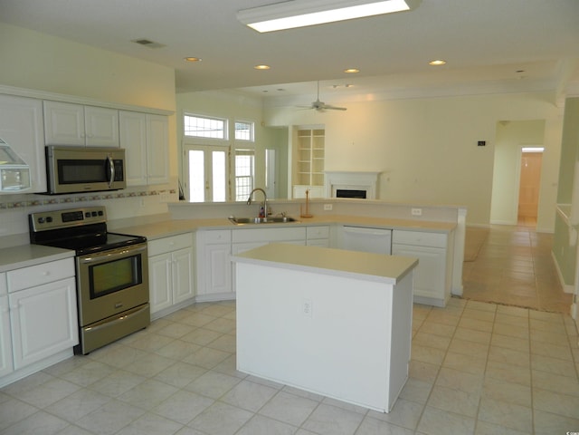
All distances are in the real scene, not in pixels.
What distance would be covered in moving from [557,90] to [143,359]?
849cm

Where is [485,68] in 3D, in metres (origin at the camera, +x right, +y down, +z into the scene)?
(3.31, -2.52, 7.24)

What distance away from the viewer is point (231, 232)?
4605mm

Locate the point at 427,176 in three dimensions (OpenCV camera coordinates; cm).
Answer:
(312, -93, 967)

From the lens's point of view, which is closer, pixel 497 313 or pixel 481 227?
pixel 497 313

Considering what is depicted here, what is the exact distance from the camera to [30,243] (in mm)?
3482

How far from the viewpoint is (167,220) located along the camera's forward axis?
4.88 m

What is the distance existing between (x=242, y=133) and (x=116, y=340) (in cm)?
772

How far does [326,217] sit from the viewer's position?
17.6 feet

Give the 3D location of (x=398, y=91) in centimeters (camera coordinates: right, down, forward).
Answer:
(247, -284, 970)

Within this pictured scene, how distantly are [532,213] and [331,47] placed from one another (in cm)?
1018

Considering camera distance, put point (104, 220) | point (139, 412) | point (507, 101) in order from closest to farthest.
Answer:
point (139, 412), point (104, 220), point (507, 101)

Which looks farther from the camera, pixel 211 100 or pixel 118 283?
pixel 211 100

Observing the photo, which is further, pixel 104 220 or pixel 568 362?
pixel 104 220

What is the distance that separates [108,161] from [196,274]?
1.48m

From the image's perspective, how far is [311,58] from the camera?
4.42 m

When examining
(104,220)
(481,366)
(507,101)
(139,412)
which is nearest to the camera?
(139,412)

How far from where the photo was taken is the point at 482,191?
927 cm

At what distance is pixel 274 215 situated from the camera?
5.35m

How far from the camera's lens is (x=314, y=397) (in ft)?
9.30

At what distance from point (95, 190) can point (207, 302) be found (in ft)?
5.61

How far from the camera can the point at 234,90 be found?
970 centimetres

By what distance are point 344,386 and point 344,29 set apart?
2683 mm
